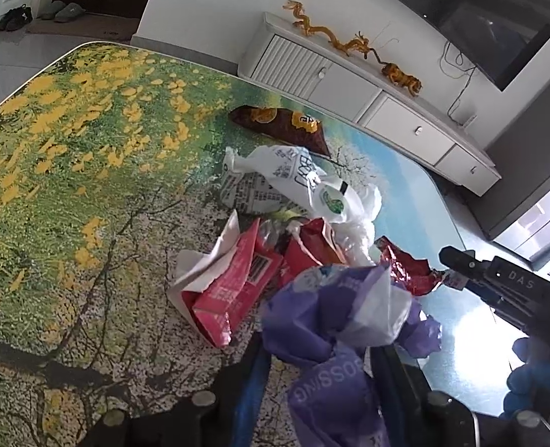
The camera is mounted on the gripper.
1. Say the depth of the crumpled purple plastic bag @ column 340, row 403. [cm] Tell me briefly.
It's about 8.2 centimetres away.
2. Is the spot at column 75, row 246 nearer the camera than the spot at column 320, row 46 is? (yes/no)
yes
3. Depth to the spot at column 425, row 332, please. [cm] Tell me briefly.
About 19.0 centimetres from the camera.
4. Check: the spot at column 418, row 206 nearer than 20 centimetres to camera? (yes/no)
no
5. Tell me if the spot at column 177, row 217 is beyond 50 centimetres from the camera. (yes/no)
no
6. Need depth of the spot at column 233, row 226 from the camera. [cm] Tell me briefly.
Looks like 18.6 centimetres.
